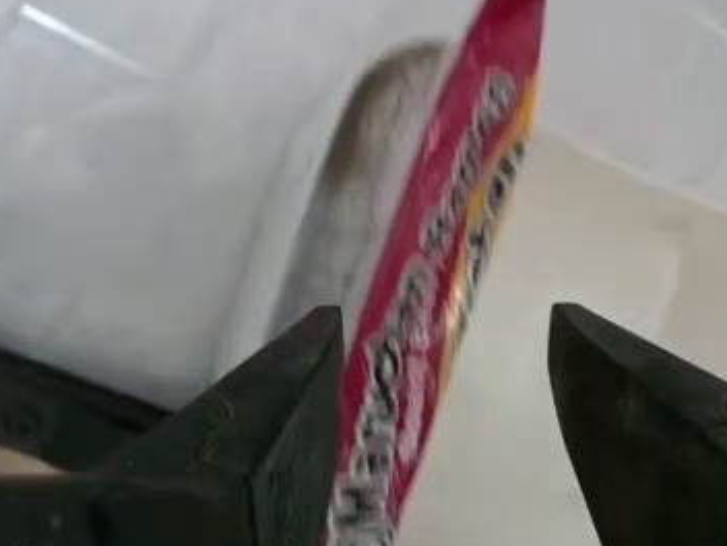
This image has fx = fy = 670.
From the end effector fingertips to the red noodle packet at (x=434, y=276) it is 30 millimeters.
